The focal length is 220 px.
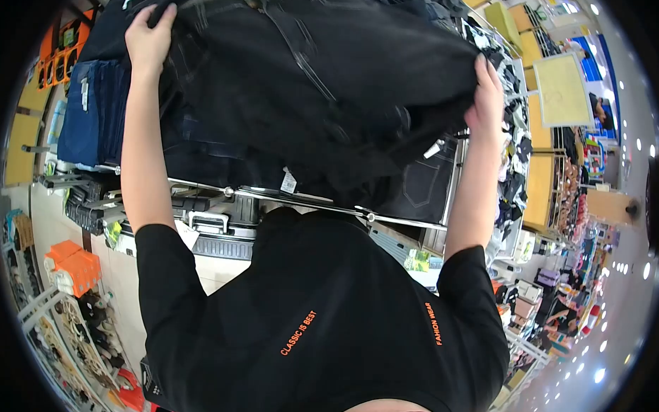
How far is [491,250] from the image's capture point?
852mm

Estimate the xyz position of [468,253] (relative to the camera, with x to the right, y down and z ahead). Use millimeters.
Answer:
(235, 80, 308)

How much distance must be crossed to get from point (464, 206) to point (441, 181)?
42.4 centimetres

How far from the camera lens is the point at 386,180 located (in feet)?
2.160

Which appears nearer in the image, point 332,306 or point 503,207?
point 332,306

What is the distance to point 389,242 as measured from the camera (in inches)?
45.39

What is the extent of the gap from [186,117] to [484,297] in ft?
2.427

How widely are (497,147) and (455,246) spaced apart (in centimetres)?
19.5

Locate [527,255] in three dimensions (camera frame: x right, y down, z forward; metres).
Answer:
(1.960, 0.492, 1.451)

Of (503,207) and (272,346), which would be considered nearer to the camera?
(272,346)

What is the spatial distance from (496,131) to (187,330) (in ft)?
1.534

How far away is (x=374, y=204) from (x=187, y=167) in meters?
0.559

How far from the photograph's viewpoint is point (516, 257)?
1.423 meters

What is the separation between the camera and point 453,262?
0.337 meters

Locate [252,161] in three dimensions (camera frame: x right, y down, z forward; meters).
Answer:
(-0.200, -0.114, 0.534)

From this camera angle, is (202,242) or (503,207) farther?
(503,207)

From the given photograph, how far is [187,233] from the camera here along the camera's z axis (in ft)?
2.228

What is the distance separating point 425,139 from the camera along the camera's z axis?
0.388 m

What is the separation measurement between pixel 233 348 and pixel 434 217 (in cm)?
75.9

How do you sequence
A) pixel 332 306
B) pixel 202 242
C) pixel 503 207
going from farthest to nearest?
pixel 503 207 → pixel 202 242 → pixel 332 306

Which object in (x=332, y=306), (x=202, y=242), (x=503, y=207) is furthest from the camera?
(x=503, y=207)

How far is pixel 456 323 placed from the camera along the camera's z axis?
0.215m

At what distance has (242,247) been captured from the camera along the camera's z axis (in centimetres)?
77.2
